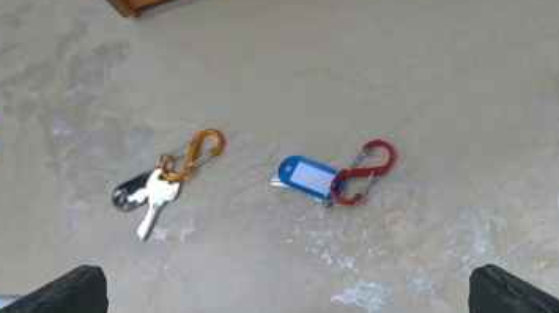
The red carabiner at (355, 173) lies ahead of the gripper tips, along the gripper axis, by 19.4 cm.
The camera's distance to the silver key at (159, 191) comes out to 45.1 cm.
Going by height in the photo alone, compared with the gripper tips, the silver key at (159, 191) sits higher.
